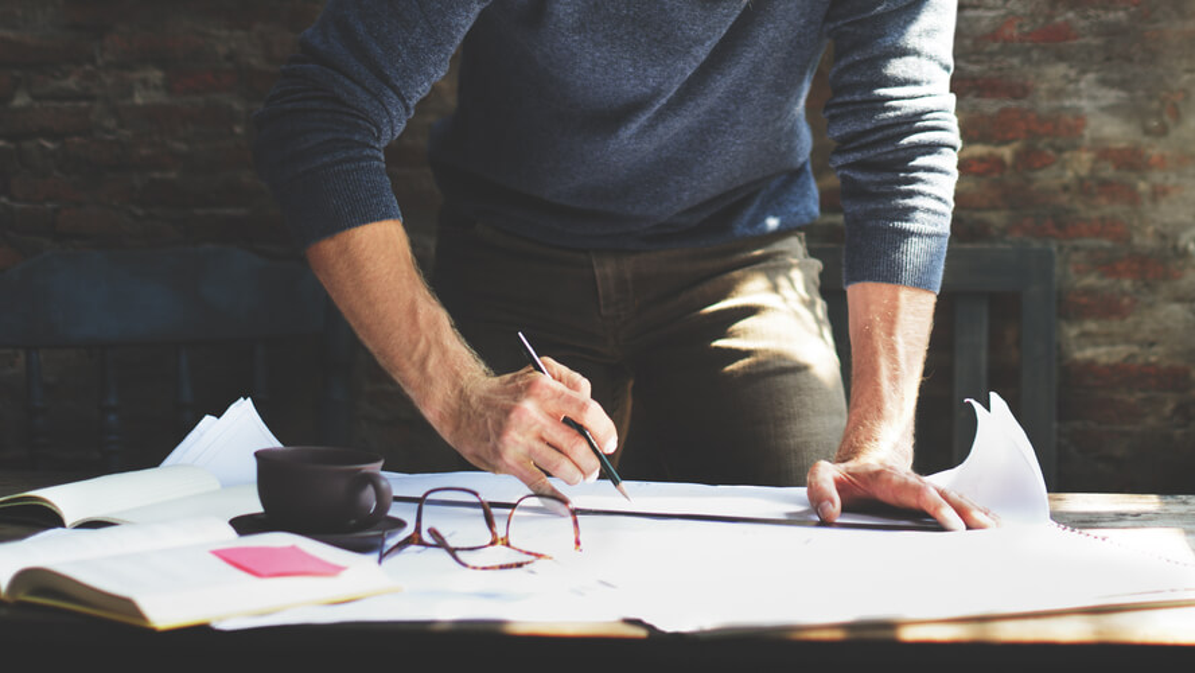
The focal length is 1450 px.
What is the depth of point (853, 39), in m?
1.47
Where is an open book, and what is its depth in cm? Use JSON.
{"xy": [159, 487], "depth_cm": 115.5}
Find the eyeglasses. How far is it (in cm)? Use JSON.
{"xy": [487, 535], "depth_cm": 105.5}
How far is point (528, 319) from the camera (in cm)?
157.5
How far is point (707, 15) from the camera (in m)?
1.44
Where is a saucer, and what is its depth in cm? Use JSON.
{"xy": [330, 539], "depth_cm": 101.7}
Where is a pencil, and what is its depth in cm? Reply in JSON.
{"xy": [577, 424], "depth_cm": 114.7}
